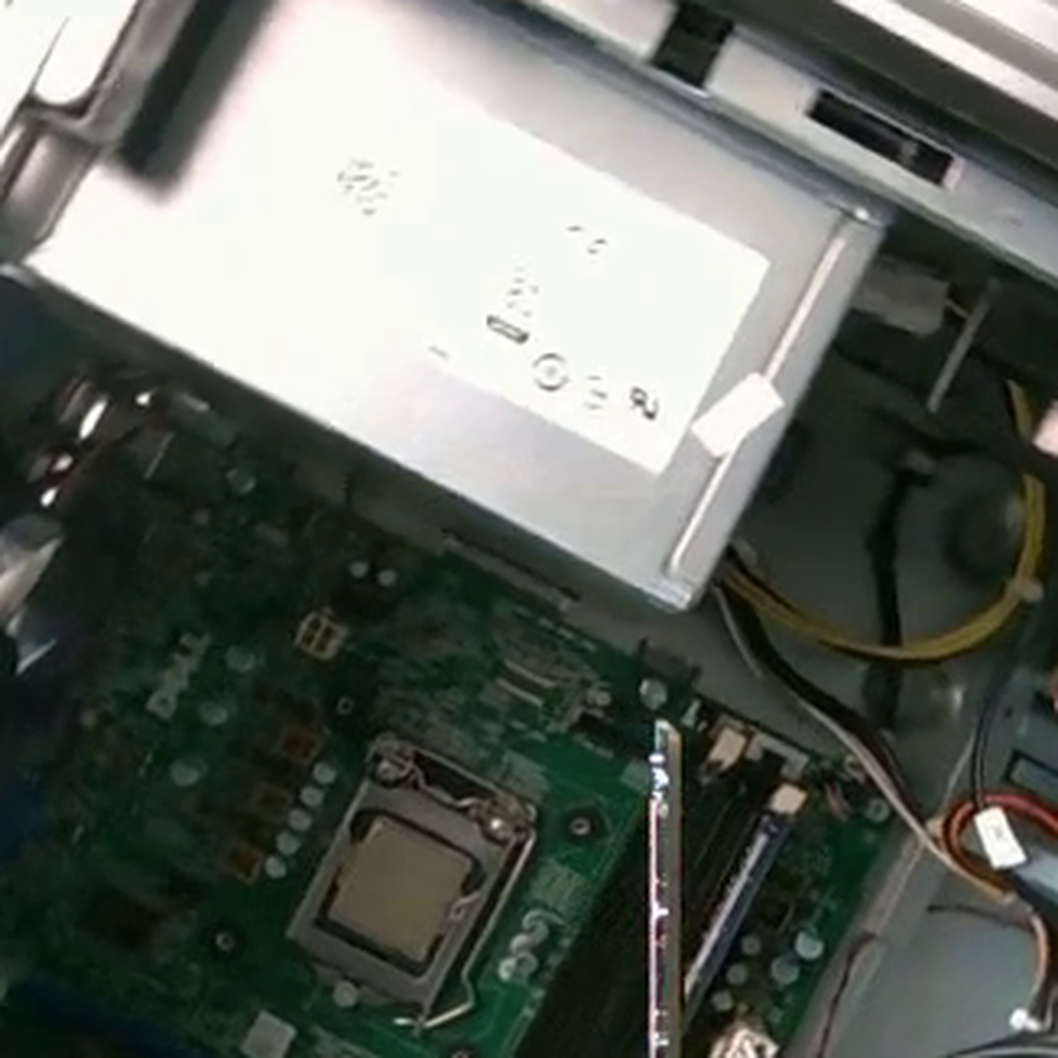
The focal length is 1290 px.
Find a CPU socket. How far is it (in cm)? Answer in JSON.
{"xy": [430, 851], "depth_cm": 36.2}
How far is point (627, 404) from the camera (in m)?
0.227
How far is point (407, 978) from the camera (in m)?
0.362
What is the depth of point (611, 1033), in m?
0.366
